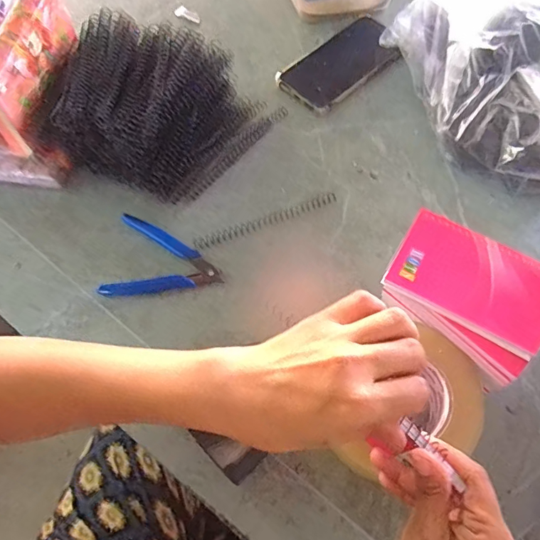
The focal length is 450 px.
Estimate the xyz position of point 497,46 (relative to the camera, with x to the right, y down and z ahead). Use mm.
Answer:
(241, -234, 473)

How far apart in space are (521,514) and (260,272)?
1.041 feet

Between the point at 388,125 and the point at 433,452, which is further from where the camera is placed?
the point at 388,125

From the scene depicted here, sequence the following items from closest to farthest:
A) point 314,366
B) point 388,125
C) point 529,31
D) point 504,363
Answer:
point 314,366, point 504,363, point 529,31, point 388,125

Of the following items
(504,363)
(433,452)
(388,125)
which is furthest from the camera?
(388,125)

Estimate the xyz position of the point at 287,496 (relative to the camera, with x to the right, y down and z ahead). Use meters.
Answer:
(0.015, 0.191, 0.363)

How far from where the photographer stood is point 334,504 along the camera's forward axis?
35.7 cm

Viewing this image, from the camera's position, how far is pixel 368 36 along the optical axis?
0.60m

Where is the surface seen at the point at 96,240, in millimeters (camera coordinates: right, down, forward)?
(-178, -29, 481)

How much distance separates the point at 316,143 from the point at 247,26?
9.04 inches

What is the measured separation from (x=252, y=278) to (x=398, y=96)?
30.5 cm

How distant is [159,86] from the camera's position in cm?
47.0

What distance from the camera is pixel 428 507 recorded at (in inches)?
9.62

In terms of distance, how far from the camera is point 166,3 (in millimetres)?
662

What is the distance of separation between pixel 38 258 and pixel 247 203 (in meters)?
0.22

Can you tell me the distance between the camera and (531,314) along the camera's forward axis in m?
0.34

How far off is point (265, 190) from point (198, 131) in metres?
0.09

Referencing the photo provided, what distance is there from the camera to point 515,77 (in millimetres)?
483

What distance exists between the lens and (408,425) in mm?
261

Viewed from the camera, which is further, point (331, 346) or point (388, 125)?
point (388, 125)

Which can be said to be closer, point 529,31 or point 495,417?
point 495,417

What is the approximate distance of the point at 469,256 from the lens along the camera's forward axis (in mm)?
367

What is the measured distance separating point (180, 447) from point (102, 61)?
0.40 m
